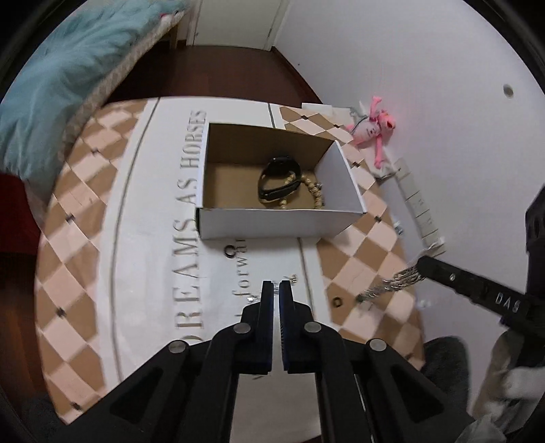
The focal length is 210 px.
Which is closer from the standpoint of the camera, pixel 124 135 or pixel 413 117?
pixel 124 135

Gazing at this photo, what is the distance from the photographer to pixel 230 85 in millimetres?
1133

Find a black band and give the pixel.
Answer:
(278,182)

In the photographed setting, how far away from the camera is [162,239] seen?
0.690 ft

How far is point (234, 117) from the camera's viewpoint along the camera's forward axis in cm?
33.0

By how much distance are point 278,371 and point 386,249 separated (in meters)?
0.244

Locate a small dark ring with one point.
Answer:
[230, 252]

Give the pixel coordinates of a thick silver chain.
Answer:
[392, 285]

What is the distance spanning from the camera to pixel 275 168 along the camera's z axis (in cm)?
27.9

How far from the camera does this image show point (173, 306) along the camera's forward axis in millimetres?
185

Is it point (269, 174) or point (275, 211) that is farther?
point (269, 174)

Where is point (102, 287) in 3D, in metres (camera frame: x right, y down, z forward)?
(-0.185, 0.060, 0.164)

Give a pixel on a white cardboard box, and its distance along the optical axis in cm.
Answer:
[279, 223], 21.3 cm

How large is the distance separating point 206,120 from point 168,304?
0.955 feet

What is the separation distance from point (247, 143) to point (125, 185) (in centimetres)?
17.2

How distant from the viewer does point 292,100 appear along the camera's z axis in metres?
1.246

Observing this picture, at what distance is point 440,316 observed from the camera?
1.970 ft

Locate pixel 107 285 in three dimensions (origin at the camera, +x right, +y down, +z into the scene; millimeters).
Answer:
(-179, 58, 167)

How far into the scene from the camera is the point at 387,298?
266 mm

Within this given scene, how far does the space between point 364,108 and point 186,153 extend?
0.965 metres
